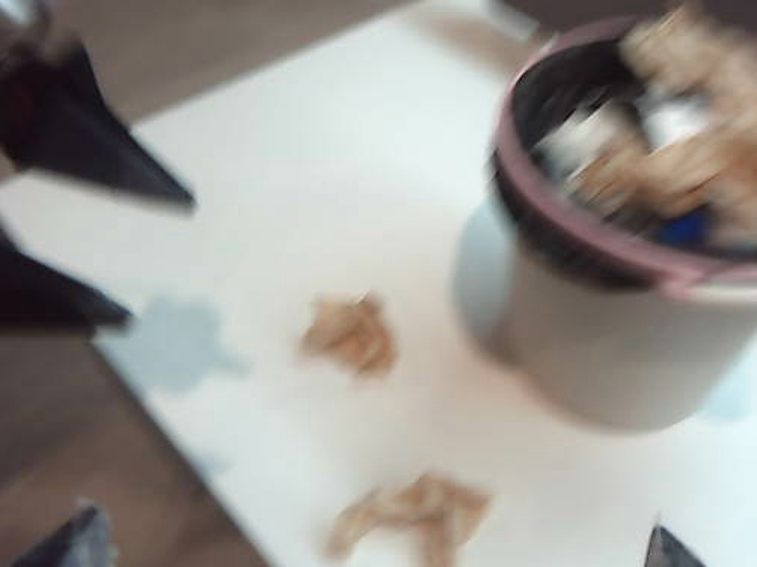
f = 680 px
I need to move sideways to line up with the trash can, and the move is 0.13 meters to the right.
